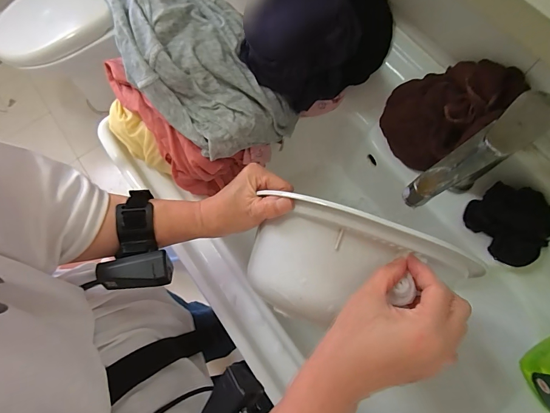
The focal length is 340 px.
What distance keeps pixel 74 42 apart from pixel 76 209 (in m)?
1.070

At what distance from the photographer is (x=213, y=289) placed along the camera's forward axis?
466mm

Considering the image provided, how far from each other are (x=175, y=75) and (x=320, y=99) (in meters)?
0.244

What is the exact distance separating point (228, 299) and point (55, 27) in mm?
1186

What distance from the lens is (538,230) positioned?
1.446 feet

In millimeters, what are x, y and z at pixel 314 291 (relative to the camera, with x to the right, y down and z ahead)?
(36, 78, 309)

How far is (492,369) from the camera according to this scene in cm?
45.8

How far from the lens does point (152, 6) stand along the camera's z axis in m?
0.395

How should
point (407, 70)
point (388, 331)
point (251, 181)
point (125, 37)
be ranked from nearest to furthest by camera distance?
1. point (388, 331)
2. point (251, 181)
3. point (125, 37)
4. point (407, 70)

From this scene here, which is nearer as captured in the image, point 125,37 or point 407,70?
point 125,37

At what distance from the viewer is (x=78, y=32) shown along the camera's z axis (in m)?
1.121

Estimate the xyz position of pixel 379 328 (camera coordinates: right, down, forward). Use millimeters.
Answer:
(75, 88, 243)

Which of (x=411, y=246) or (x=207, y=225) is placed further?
(x=207, y=225)

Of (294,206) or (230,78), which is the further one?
(230,78)

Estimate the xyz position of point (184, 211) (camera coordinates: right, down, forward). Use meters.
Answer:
(-0.096, 0.005, 0.361)

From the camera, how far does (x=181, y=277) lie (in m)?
1.233

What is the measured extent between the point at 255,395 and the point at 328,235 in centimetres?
14.4

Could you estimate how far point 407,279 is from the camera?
11.40 inches

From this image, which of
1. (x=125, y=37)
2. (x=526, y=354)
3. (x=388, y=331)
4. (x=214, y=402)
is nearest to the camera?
(x=388, y=331)

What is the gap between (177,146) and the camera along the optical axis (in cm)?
46.3

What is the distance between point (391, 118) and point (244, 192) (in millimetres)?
288

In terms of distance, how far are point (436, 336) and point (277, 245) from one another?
0.520ft

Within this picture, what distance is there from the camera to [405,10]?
0.492 meters
